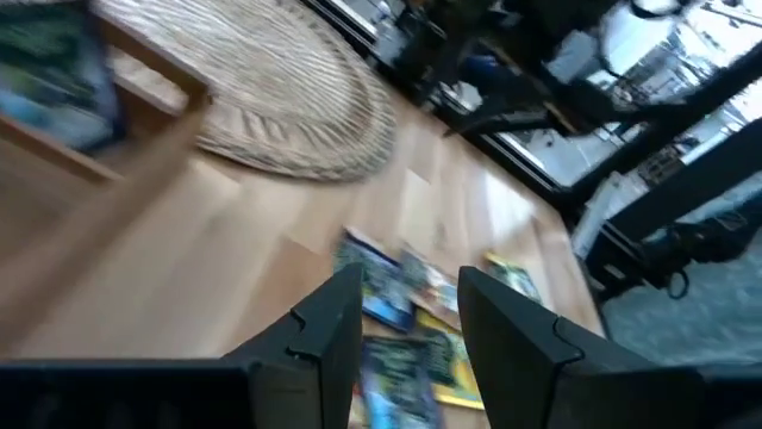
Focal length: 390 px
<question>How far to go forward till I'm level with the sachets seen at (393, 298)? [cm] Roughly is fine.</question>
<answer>16 cm</answer>
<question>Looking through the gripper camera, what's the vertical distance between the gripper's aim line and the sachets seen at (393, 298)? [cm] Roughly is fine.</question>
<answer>Down 10 cm</answer>
